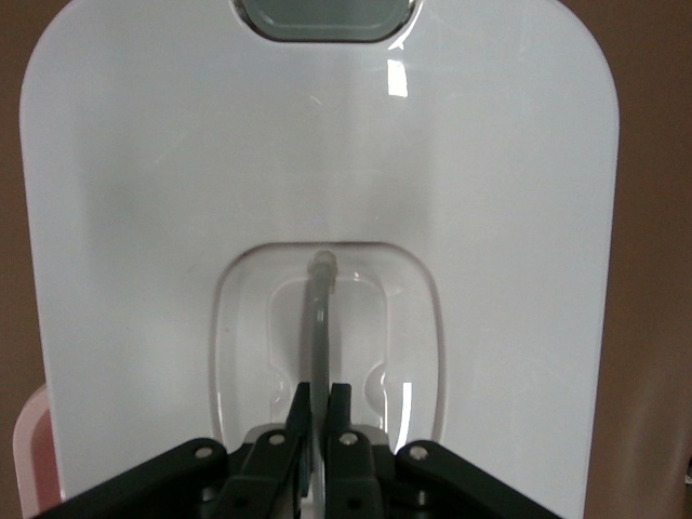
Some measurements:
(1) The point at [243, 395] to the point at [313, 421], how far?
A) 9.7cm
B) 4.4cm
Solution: B)
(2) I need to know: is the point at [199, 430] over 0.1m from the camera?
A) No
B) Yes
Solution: B)
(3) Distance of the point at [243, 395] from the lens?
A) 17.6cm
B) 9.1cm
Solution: A)
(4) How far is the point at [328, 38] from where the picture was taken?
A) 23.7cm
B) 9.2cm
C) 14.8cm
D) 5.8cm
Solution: C)
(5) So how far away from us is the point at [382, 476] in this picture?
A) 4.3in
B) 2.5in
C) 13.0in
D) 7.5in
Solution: A)
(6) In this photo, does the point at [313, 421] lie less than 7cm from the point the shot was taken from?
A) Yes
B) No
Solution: B)
